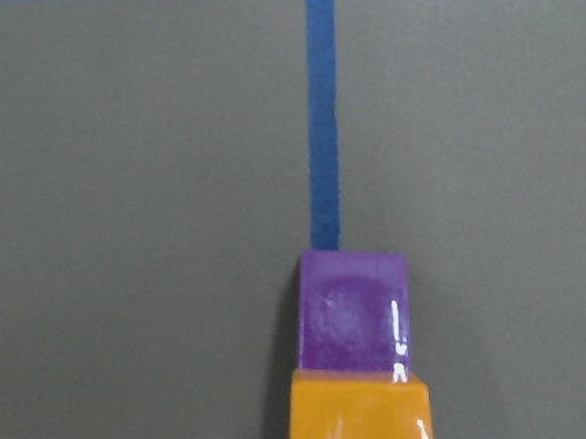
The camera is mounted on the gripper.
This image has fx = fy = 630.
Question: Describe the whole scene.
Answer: A plain grey surface has a narrow blue strip running down from the top of the view. At the end of the strip is a shiny purple block, with an orange block-like object at the bottom edge, partly cut off.

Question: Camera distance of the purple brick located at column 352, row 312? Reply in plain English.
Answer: The camera sees the purple brick located at column 352, row 312 at a depth of 7.1 in.

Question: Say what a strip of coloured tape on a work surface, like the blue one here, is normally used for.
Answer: It is normally used to mark a line or boundary on a surface.

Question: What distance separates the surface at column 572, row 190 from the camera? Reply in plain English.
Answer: The surface at column 572, row 190 has a depth from the camera of 8.3 in.

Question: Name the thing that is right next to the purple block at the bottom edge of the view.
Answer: An orange block-like object is right next to the purple block.

